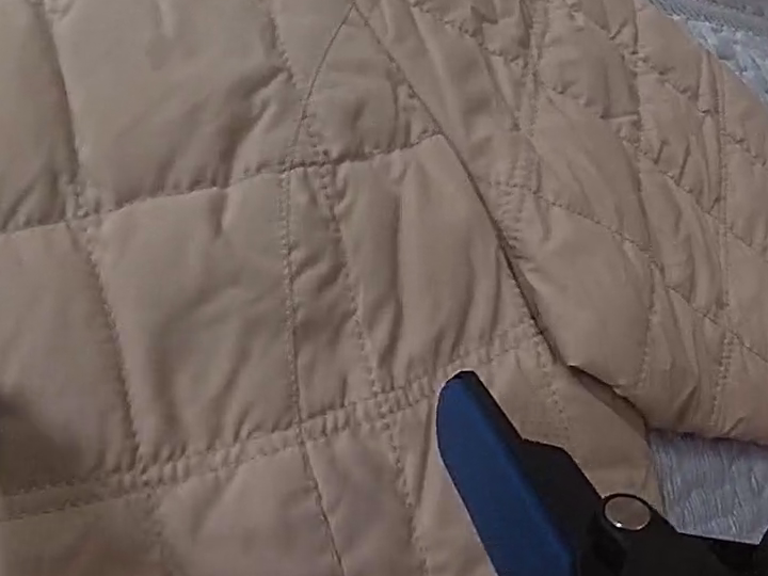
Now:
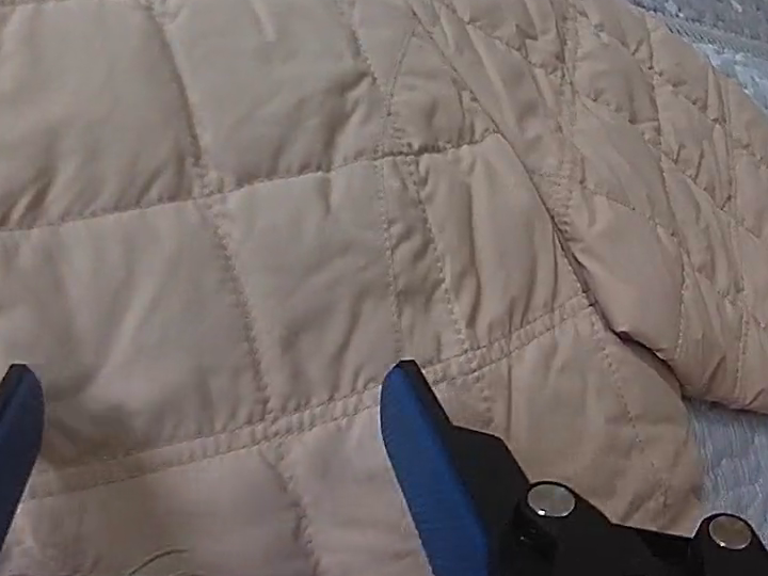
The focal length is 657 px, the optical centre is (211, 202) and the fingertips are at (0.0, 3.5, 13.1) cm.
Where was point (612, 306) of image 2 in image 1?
[563, 334]
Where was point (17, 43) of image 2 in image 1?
out of view
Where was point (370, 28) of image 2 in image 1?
[292, 15]
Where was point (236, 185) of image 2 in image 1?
[115, 204]
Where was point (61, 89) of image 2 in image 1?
out of view
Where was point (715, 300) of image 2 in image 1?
[691, 320]
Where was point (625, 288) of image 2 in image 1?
[581, 313]
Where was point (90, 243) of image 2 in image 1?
out of view
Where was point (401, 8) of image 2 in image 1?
out of view
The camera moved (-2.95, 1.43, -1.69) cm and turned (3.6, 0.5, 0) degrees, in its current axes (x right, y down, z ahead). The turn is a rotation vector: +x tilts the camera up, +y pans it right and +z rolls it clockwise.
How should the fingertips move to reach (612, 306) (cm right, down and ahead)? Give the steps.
Same point in image 1: (563, 334)
Lens distortion: large, but it mostly cancels out here
Corrected for the turn = (563, 334) rotated by (-3.6, -0.5, 0) degrees = (561, 377)
Shift in y = 377 - 306 = 71 px
Pixels from centre = 377 - 202 = 175 px
Depth = (focal length · move down - pixels from centre · move ahead) / shift = (657 · 1.43 - 175 · (-1.69)) / 71 = (939.51 - (-295.75)) / 71 = 1235.26 / 71 = 17.4 cm
Right of the camera ≈ 12.4 cm
Down from the camera ≈ 3.2 cm
Offset = (right, down, depth) - fingertips = (12.4, 3.2, 17.4) - (0.0, 3.5, 13.1) = (12.4, -0.3, 4.3) cm
Between the fingers? no
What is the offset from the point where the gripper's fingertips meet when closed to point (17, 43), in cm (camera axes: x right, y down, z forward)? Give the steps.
Same point in image 1: out of view, so can't triangulate
Estimated depth ≈ 16.4 cm
Right of the camera ≈ -5.1 cm
Down from the camera ≈ -4.2 cm
Offset = (right, down, depth) - fingertips = (-5.1, -4.2, 16.4) - (0.0, 3.5, 13.1) = (-5.1, -7.7, 3.3) cm
Between the fingers? no
